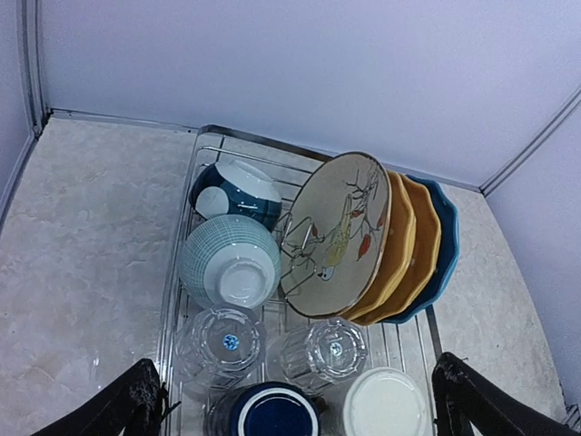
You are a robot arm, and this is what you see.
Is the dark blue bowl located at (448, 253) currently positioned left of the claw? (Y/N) N
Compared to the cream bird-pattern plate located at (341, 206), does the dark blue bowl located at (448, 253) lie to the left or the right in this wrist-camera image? right
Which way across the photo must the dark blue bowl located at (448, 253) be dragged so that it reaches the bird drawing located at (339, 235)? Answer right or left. left
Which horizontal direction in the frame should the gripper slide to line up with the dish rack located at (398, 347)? right
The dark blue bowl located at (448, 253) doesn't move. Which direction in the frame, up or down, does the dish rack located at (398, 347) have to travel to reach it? up
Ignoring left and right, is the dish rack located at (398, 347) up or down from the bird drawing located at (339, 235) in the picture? down
